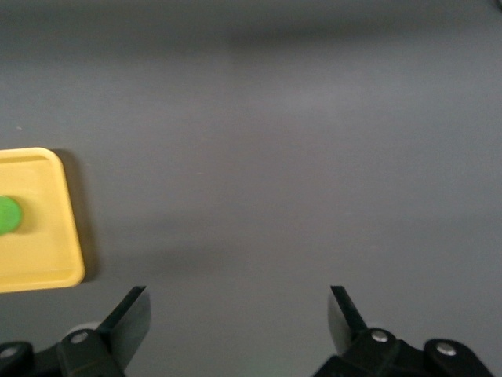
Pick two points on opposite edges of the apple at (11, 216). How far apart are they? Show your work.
Physical span ≈ 6.0 cm
Endpoints: (11, 199), (11, 232)
Span in pixels = 232 − 199 = 33 px
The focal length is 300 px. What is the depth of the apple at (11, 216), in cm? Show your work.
Depth = focal length × physical span / span in pixels = 300 × 6.0 / 33 = 54.5 cm
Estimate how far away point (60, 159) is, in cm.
55.0
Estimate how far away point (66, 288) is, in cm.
60.1
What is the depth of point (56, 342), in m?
0.625
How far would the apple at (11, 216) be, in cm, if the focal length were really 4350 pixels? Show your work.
Depth = focal length × physical span / span in pixels = 4350 × 6.0 / 33 = 790.9 cm
